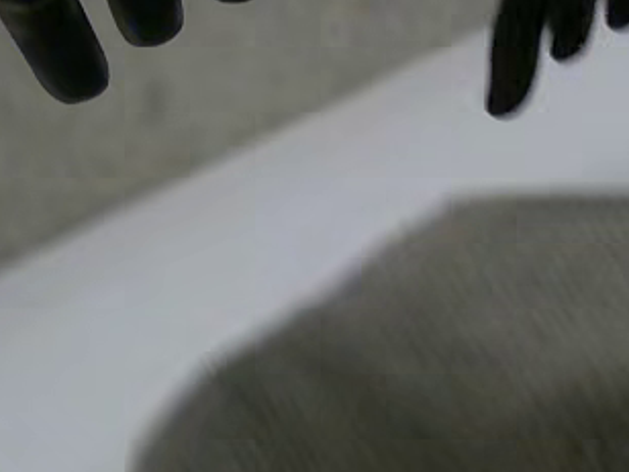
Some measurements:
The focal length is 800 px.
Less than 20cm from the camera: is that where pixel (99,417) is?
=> no
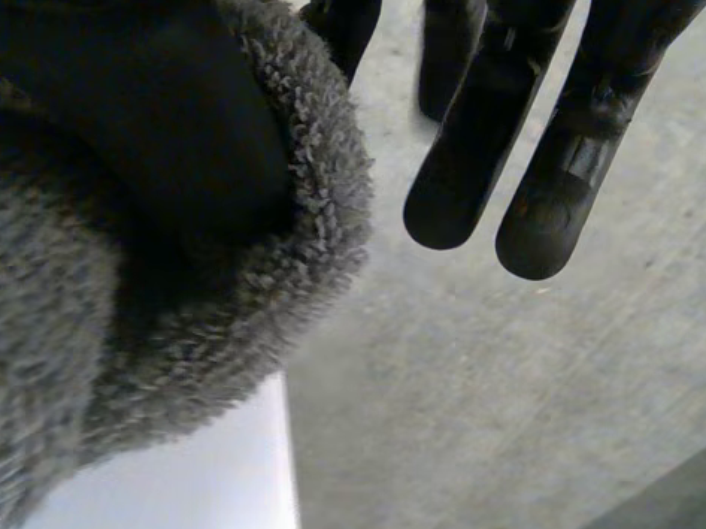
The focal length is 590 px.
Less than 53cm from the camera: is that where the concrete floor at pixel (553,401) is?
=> no
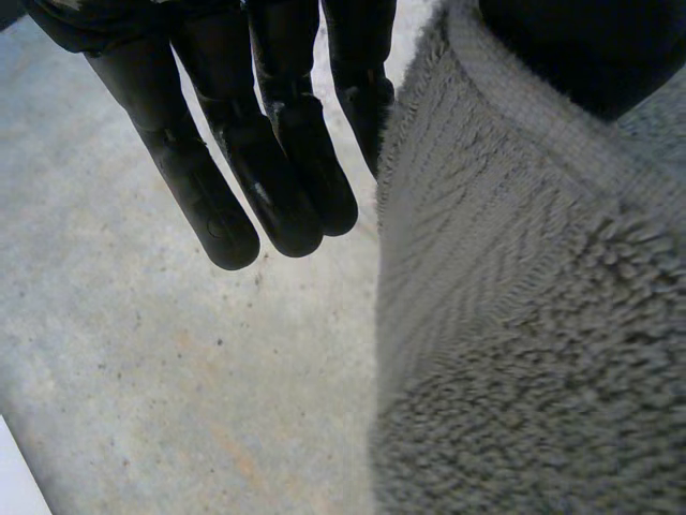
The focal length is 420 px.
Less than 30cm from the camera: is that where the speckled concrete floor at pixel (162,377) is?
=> no
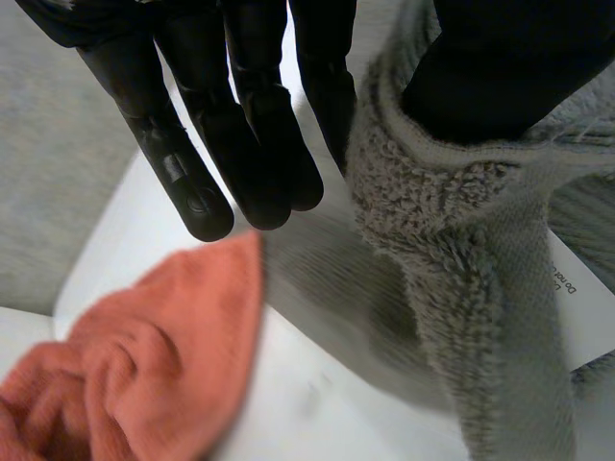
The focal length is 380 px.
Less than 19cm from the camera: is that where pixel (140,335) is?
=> no
